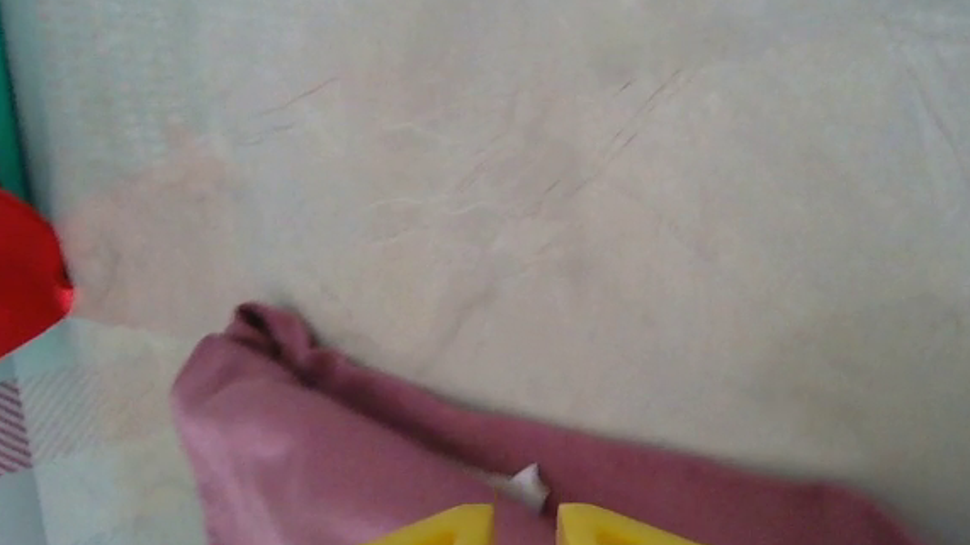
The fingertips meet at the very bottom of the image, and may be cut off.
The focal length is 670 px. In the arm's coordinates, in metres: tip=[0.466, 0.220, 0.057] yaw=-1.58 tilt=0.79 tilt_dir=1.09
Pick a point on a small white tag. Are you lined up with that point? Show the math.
Small white tag: pixel (524, 484)
Spot straight below the gripper: (672, 454)
Error right in the image ≈ -0.034 m
Error up in the image ≈ -0.015 m
Image right, in the arm's axes = (cos(yaw), sin(yaw)) = (cos(-1.58), sin(-1.58)) = (-0.009, -1.000)
Image up, in the arm's axes = (-sin(yaw), cos(yaw)) = (1.000, -0.009)
Move = error right × image right + error up × image up = -0.034 × (-0.009, -1.000) + (-0.015) × (1.000, -0.009) = (-0.015, 0.034) m
New position = tip + move = (0.466, 0.220) + (-0.015, 0.034) = (0.451, 0.254) m
Length of the move = √((-0.015)² + 0.034²) = 0.037 m
Lined up (within 0.02 m)? 0.037 ≥ 0.02, so no
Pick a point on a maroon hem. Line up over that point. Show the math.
Maroon hem: pixel (318, 455)
Spot straight below the gripper: (672, 454)
Error right in the image ≈ -0.087 m
Error up in the image ≈ -0.017 m
Image right, in the arm's axes = (cos(yaw), sin(yaw)) = (cos(-1.58), sin(-1.58)) = (-0.009, -1.000)
Image up, in the arm's axes = (-sin(yaw), cos(yaw)) = (1.000, -0.009)
Move = error right × image right + error up × image up = -0.087 × (-0.009, -1.000) + (-0.017) × (1.000, -0.009) = (-0.016, 0.087) m
New position = tip + move = (0.466, 0.220) + (-0.016, 0.087) = (0.450, 0.307) m
Length of the move = √((-0.016)² + 0.087²) = 0.088 m
Lined up before the move (within 0.02 m)? 0.088 ≥ 0.02, so no
